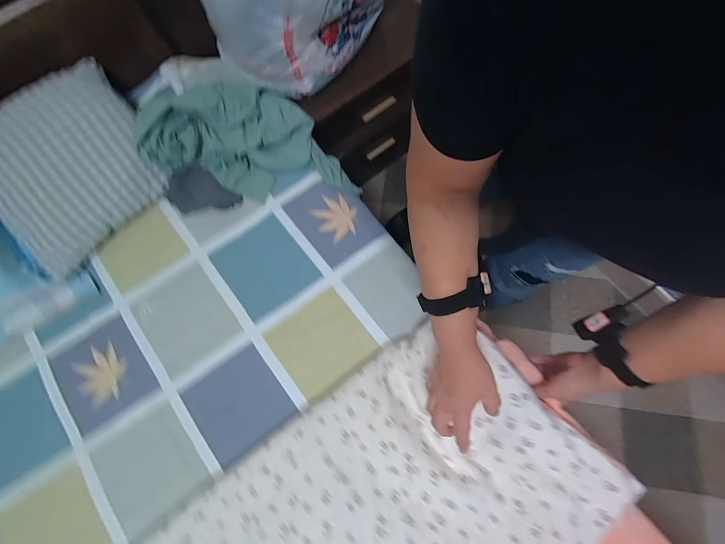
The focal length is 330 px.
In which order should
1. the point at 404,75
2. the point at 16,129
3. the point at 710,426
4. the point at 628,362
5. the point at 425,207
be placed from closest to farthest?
1. the point at 425,207
2. the point at 628,362
3. the point at 16,129
4. the point at 404,75
5. the point at 710,426

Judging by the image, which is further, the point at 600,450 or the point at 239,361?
the point at 239,361

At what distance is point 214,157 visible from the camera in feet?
2.298

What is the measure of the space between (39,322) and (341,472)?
0.676m

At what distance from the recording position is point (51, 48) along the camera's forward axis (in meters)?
0.693

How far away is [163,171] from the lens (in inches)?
27.88

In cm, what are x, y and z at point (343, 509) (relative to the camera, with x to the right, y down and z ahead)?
(-2.8, 35.8, 50.3)

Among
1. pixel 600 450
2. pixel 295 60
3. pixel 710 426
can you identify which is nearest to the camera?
pixel 600 450

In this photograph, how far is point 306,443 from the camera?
0.541m

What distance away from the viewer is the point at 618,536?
51.5 centimetres

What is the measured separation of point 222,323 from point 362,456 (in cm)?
36.5

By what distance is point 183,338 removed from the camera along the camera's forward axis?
0.663 meters

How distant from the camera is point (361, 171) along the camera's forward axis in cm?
143.7

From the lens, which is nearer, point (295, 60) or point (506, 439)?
point (506, 439)

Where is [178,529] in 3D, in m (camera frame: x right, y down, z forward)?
(-0.293, 0.410, 0.532)

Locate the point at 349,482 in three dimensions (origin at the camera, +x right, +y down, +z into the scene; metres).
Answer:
(-0.020, 0.328, 0.519)

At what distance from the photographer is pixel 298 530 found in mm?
499

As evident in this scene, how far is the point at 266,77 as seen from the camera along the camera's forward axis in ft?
2.668

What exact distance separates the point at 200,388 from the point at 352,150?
825mm

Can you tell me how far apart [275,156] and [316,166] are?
0.298ft

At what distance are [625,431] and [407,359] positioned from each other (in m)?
0.999

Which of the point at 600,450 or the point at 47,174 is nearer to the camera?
the point at 600,450

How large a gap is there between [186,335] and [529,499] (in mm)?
657
